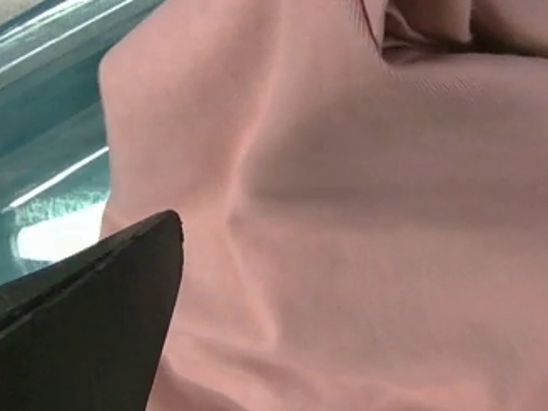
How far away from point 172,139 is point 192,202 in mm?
26

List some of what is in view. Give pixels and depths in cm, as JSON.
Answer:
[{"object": "pink t-shirt", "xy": [376, 234], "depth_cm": 19.1}]

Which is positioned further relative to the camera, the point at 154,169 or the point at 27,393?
the point at 154,169

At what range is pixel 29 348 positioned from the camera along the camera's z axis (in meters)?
0.096

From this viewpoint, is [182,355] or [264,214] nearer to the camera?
[264,214]

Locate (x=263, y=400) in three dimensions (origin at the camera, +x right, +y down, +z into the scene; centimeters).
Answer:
(-0.3, 6.4, 22.7)

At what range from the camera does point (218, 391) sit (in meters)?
0.233

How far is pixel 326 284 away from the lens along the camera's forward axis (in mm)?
199

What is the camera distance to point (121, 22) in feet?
0.567

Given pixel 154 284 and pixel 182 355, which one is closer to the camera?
pixel 154 284

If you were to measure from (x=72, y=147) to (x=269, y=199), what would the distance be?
0.126 metres

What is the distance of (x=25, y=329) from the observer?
9.4cm

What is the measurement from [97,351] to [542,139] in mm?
113

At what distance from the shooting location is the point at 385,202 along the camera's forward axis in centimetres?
18.4

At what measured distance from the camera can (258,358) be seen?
0.714ft

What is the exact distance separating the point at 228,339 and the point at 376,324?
48 millimetres

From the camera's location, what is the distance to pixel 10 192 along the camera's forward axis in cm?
29.3

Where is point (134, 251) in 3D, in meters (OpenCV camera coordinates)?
(-0.025, 0.008, 0.129)
